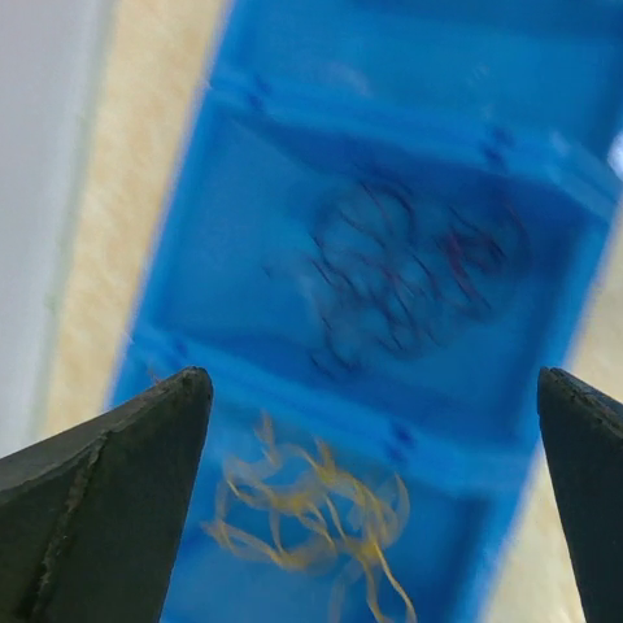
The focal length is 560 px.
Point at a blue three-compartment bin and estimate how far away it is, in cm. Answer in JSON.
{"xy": [418, 139], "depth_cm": 27.8}
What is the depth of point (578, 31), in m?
0.363
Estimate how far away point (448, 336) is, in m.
0.378
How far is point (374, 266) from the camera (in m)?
0.394
